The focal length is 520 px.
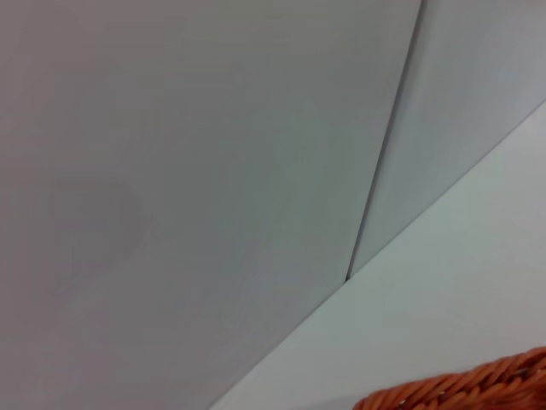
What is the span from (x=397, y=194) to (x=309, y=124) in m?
0.148

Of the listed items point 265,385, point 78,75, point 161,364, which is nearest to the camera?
point 78,75

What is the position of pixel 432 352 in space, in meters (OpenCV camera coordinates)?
(0.106, 0.093, 0.336)

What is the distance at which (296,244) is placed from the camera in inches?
10.82

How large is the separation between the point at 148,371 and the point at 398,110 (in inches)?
7.11

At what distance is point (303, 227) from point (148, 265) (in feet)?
0.336

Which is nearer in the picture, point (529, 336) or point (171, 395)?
point (171, 395)

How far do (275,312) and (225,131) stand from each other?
144 millimetres

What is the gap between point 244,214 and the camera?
8.82 inches

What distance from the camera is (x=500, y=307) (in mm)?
364

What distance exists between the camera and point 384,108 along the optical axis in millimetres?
263

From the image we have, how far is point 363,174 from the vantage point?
0.292 meters

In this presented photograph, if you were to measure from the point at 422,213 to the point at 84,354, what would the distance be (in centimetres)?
31.1

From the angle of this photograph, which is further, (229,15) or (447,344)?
(447,344)

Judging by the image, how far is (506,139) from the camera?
51.0cm

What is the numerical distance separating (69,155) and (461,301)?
11.90 inches

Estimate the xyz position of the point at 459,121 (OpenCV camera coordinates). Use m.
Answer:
(0.135, -0.060, 0.367)

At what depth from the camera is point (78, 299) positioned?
17.3 cm

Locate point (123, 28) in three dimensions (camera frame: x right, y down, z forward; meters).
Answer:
(-0.039, -0.049, 0.143)

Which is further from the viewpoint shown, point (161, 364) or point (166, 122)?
point (161, 364)

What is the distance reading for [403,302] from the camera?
0.363 meters

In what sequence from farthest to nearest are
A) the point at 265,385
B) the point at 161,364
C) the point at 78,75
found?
the point at 265,385
the point at 161,364
the point at 78,75

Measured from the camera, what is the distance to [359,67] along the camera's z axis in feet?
0.739
